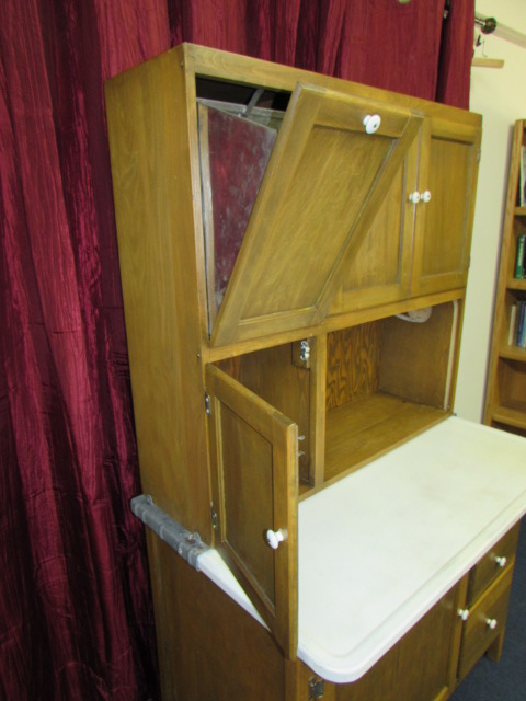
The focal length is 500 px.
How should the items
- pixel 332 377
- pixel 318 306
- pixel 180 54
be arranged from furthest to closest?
pixel 332 377, pixel 318 306, pixel 180 54

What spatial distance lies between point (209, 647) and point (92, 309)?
82cm

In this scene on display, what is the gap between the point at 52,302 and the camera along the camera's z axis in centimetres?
104

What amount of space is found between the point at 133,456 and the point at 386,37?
1463mm

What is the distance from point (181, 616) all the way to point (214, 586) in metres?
0.24

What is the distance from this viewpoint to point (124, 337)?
120cm

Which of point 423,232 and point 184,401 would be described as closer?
point 184,401

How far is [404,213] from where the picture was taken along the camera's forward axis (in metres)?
1.24

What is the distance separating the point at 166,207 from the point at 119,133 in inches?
8.1

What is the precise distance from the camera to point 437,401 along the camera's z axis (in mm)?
1699

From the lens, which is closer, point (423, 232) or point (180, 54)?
point (180, 54)

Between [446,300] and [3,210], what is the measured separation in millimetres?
1197

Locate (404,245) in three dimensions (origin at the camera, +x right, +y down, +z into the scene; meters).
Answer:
(0.36, -0.27, 1.28)

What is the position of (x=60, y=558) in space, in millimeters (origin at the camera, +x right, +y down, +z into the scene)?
(-478, 491, 1178)

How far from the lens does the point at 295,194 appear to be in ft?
2.73

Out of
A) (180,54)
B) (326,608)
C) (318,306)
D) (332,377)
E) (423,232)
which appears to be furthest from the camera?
(332,377)

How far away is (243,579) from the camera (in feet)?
3.00

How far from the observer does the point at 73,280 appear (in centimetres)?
105

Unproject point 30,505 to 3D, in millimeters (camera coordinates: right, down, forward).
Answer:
(-520, 346, 1113)

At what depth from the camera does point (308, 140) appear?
2.51ft

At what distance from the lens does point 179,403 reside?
1008 mm

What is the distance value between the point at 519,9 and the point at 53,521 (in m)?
2.66

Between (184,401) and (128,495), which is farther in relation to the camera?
(128,495)
